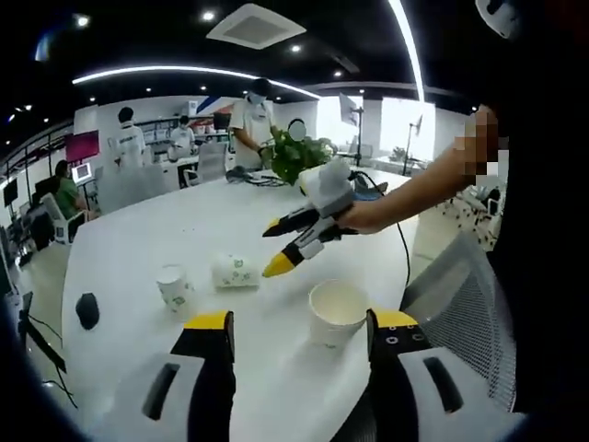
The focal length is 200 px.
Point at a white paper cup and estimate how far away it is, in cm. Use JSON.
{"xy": [338, 304], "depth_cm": 23.6}
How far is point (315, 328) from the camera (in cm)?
19.8
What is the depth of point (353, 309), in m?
0.221
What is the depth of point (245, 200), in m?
0.847
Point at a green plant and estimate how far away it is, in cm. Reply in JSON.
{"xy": [289, 157], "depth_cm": 81.9}
